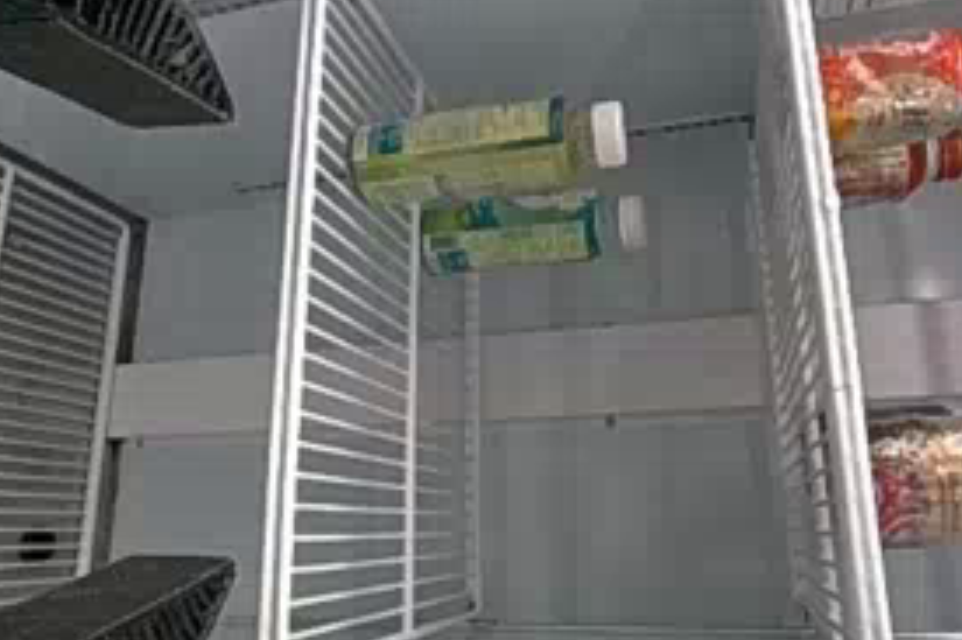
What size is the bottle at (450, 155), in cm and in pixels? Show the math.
Physical size ≈ 17.4 cm
Edges: (356, 166), (624, 137)
Size in pixels = √((624 − 356)² + (166 − 137)²) = 270 px
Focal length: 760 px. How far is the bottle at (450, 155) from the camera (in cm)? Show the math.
Distance from the camera = focal length × physical size ÷ size in pixels = 760 × 17.4 ÷ 270 = 49.0 cm
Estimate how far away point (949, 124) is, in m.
0.443
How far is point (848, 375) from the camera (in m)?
0.338
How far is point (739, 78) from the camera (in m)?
0.664
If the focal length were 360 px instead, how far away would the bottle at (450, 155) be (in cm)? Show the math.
Distance from the camera = focal length × physical size ÷ size in pixels = 360 × 17.4 ÷ 270 = 23.2 cm
